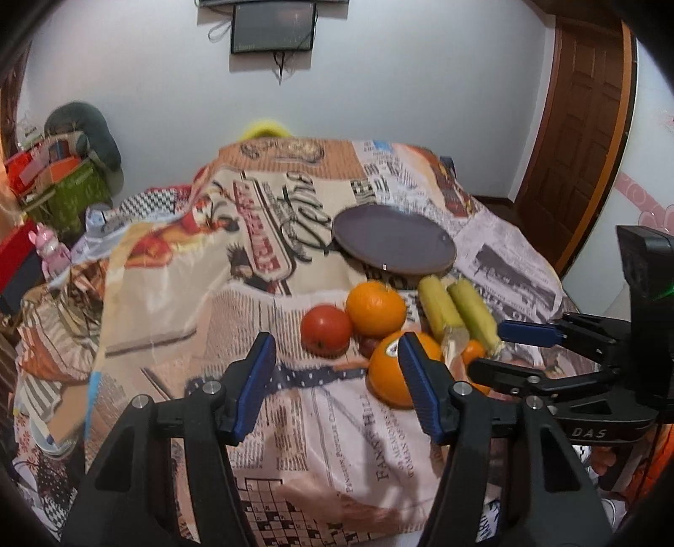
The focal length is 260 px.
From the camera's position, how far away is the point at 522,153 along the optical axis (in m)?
1.69

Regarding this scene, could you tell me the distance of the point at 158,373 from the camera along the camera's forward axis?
21.9 cm

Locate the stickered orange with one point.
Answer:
(389, 372)

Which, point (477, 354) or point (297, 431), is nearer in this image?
point (297, 431)

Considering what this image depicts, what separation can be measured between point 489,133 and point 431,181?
1546 millimetres

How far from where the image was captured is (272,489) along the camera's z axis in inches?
5.40

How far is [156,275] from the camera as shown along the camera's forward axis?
0.26m

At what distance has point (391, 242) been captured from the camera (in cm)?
39.2

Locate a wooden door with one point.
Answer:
[577, 139]

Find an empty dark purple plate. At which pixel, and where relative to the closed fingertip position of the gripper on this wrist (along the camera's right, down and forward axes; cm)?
(394, 245), offset (8.6, -7.4, 25.6)

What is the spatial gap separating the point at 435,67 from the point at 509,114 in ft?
2.63

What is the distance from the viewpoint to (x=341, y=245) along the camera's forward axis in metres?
0.34

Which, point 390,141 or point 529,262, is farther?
point 390,141

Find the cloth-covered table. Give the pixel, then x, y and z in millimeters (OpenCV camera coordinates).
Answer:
(168,294), at (-203, 28, 263)

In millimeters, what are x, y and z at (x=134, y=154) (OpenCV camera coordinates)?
(-1125, -649, 995)

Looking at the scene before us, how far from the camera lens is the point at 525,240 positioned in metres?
0.48

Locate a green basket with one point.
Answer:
(70, 195)

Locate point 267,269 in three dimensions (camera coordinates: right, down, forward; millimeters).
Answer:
(-91, -2, 331)

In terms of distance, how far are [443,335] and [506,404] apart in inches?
6.11

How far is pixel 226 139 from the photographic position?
1162 mm

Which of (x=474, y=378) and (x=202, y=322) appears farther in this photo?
(x=202, y=322)

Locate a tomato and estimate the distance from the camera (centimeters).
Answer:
(326, 330), 22.8 centimeters

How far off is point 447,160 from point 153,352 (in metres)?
1.69
